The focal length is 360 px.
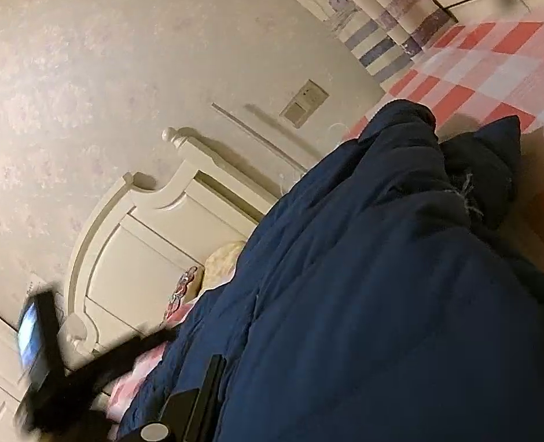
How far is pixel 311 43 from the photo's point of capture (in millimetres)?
1157

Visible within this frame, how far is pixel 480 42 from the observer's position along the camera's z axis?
0.34m

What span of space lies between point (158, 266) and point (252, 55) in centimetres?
100.2

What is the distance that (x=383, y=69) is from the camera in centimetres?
89.2

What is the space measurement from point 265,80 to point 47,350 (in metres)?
1.19

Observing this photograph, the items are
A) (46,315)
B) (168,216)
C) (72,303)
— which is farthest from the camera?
(72,303)

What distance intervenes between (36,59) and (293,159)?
124.9cm

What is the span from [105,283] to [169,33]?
1.22m

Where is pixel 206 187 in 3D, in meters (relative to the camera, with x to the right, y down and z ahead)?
(-0.254, -0.134, 1.384)

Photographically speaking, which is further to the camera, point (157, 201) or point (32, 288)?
point (32, 288)

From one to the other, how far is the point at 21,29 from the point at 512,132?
1836 mm

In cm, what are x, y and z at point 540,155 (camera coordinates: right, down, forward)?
(14.9, -4.4, 15.6)

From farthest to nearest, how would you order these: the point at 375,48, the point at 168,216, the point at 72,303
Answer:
1. the point at 72,303
2. the point at 168,216
3. the point at 375,48

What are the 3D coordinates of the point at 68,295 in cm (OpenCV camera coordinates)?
(-111.8, 37.0, 169.1)

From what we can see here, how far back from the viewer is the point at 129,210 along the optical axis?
146.1cm

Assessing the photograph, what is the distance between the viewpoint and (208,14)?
3.733 ft

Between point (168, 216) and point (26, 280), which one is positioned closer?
point (168, 216)

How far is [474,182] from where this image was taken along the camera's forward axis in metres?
0.15

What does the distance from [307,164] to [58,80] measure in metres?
1.14

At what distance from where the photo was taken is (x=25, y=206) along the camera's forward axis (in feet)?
5.09

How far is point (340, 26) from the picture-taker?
2.846 ft

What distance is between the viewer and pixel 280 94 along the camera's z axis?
1.25 m

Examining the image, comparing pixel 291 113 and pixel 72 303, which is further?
pixel 72 303
